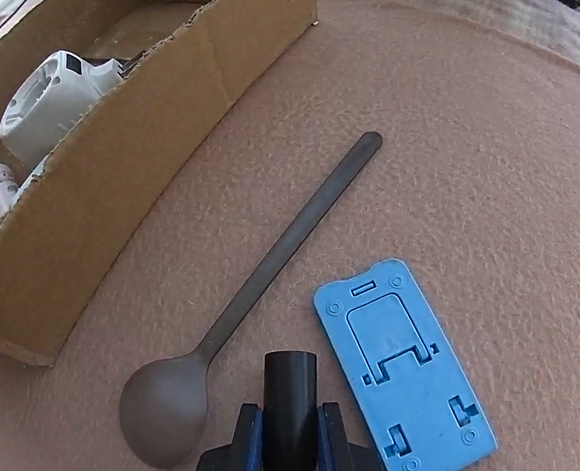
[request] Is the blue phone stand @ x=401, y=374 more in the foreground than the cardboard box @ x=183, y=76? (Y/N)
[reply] Y
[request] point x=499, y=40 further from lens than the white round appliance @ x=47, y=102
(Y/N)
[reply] Y
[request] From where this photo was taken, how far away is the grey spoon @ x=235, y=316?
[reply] 13.9 cm or so.
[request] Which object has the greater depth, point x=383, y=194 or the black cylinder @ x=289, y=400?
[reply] Point x=383, y=194 is deeper.
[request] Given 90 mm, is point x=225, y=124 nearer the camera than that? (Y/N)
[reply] N
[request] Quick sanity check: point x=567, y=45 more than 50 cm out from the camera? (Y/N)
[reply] N
